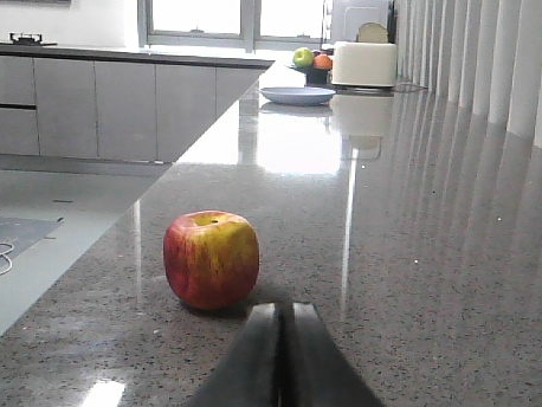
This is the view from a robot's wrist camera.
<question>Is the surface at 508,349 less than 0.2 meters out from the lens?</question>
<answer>No.</answer>
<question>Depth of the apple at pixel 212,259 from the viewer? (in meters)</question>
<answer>0.417</answer>
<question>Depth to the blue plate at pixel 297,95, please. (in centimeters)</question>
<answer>162.2</answer>
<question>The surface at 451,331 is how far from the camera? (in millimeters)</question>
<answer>423</answer>
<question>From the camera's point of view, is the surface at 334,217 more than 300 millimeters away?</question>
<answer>Yes.</answer>
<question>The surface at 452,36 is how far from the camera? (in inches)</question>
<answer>72.0</answer>
